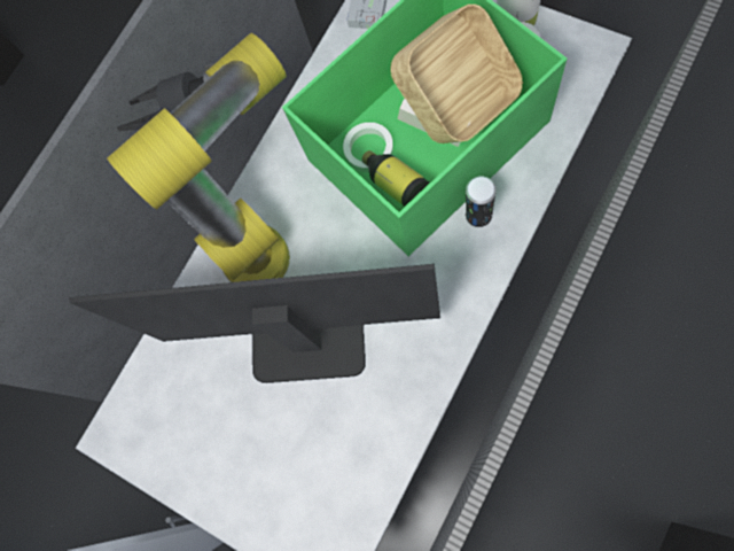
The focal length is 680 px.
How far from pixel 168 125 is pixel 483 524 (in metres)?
1.512

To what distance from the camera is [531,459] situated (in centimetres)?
200.9

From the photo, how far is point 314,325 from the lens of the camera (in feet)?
3.922

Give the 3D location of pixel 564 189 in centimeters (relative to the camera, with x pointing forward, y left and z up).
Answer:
(221.9, -64.9, 28.0)

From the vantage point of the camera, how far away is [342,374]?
1.270 meters

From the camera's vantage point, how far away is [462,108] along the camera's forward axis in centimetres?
123.9

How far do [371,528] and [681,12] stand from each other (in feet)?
6.804

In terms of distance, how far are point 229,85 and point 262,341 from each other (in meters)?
0.477

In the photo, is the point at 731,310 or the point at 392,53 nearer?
the point at 392,53

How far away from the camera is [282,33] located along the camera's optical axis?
1.978m

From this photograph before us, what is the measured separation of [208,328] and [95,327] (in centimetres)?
75.2

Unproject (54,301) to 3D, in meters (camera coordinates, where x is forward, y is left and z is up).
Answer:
(1.581, 0.731, -0.060)

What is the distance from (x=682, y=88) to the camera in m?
2.260

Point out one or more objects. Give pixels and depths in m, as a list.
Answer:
- can [479, 201]: 1.196 m
- bottle [393, 177]: 1.263 m
- monitor [282, 316]: 1.033 m

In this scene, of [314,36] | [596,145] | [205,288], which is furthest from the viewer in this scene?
[314,36]

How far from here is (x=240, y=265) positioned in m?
1.210

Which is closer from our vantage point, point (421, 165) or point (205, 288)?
point (205, 288)

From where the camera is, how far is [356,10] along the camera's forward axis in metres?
1.461
